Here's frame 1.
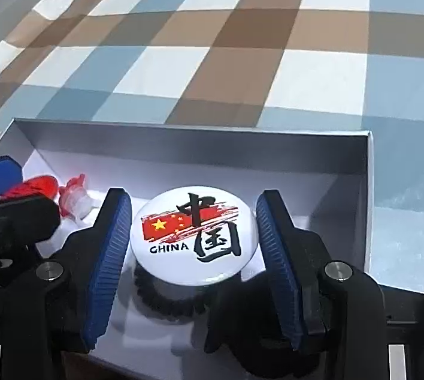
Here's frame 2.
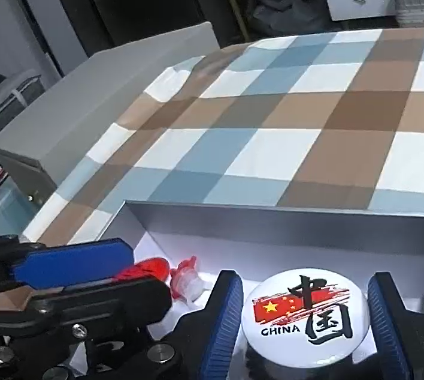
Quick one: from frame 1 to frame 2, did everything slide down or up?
down

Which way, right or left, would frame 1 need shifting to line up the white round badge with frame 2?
right

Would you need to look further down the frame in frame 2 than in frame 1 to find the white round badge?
yes

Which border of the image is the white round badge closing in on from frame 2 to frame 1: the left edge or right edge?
left edge

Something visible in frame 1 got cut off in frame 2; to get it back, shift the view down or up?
down

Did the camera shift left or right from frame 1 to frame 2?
left

